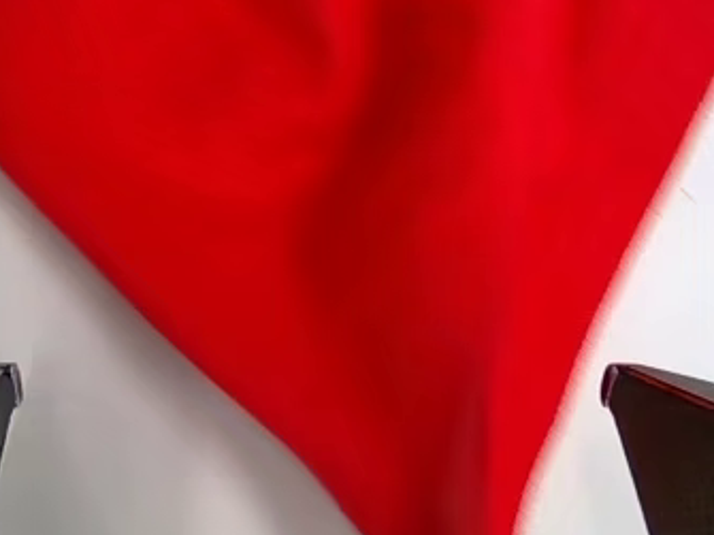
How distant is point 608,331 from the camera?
0.440ft

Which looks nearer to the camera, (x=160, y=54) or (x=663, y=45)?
(x=160, y=54)

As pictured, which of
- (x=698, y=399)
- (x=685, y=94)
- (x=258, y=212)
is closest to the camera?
(x=698, y=399)

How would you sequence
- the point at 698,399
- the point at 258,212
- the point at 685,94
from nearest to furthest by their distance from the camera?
the point at 698,399
the point at 258,212
the point at 685,94

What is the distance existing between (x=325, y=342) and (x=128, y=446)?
0.030 m

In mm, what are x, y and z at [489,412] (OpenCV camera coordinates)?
(18, 20, 115)

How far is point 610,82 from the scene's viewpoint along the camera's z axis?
15.3 centimetres

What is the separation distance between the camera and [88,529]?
0.315 feet

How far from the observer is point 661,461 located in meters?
0.092

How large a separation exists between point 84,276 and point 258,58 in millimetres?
42

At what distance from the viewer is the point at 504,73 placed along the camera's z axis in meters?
0.136

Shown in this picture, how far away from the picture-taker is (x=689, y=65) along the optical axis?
0.533 ft

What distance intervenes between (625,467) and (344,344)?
4.5cm

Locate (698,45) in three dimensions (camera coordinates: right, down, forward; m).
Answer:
(0.064, -0.041, 0.165)

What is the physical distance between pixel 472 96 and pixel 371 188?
23 mm

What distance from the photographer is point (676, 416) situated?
0.290 feet

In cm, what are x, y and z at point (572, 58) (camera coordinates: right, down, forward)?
(3.7, -3.6, 15.1)

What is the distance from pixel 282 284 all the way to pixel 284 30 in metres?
0.040

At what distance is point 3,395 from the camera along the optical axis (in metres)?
0.094

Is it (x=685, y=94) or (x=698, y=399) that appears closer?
(x=698, y=399)

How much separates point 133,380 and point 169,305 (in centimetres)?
1.1

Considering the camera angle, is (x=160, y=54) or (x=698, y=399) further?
(x=160, y=54)

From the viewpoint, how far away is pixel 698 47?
16.5cm
